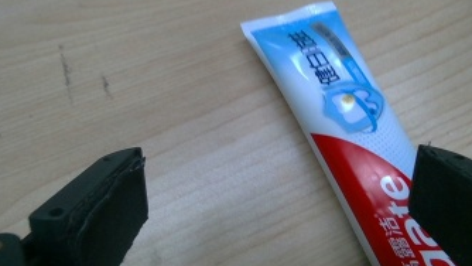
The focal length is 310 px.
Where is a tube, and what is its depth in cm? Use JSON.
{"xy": [301, 40], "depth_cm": 16.6}
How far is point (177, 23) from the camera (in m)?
0.19
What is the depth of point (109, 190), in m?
0.07
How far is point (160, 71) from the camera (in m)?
0.18
